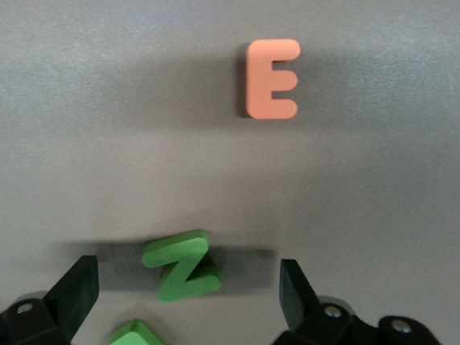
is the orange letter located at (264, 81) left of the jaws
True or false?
False
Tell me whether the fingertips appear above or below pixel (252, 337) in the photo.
Above
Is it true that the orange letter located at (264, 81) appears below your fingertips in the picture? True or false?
False
